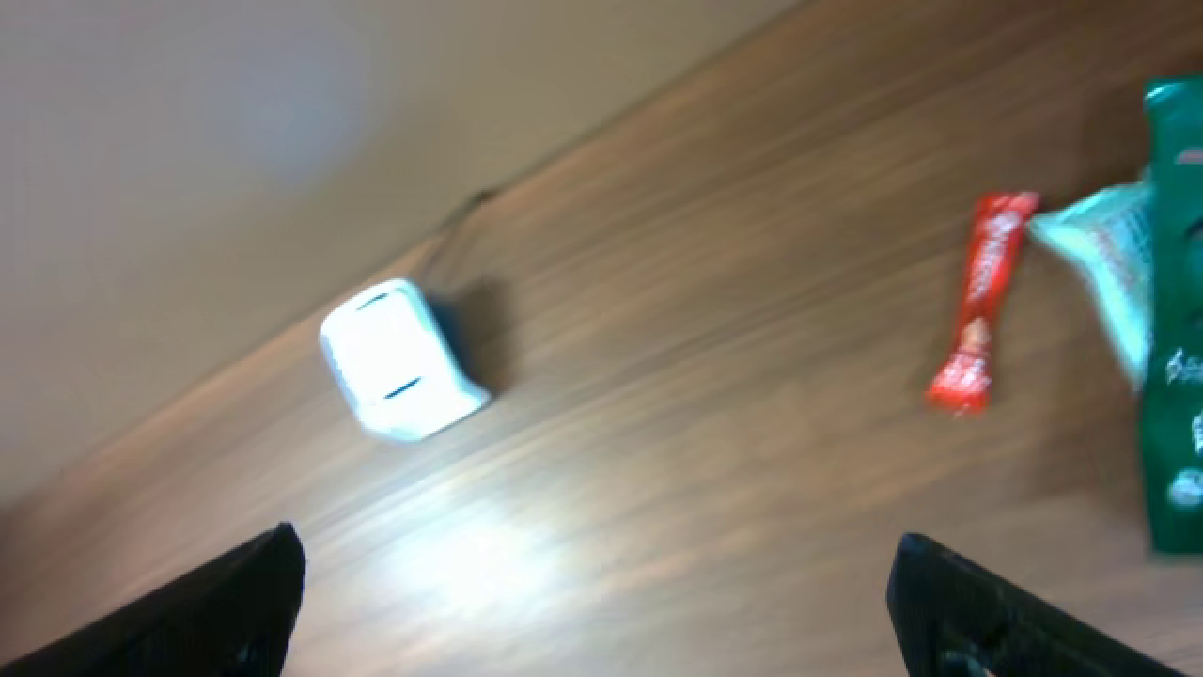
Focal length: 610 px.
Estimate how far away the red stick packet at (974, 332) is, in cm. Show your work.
Physical span ~ 15.6 cm
Edge pixels: (954, 410), (1012, 191)
Span in the image = sqrt((1012 - 954)**2 + (410 - 191)**2) = 227 px
Distance = focal length * physical span / span in the image = 610 * 15.6 / 227 = 41.9 cm
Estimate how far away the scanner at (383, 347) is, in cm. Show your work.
Physical span ~ 14.1 cm
Edge pixels: (351, 297), (438, 431)
Span in the image = sqrt((438 - 351)**2 + (431 - 297)**2) = 160 px
Distance = focal length * physical span / span in the image = 610 * 14.1 / 160 = 53.8 cm
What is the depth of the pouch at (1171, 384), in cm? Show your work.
Physical span ~ 28.3 cm
Edge pixels: (1171, 78), (1171, 553)
Span in the image = 553 - 78 = 475 px
Distance = focal length * physical span / span in the image = 610 * 28.3 / 475 = 36.3 cm
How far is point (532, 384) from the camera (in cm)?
54.5
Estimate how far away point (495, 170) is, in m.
0.572
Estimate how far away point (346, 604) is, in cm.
57.3
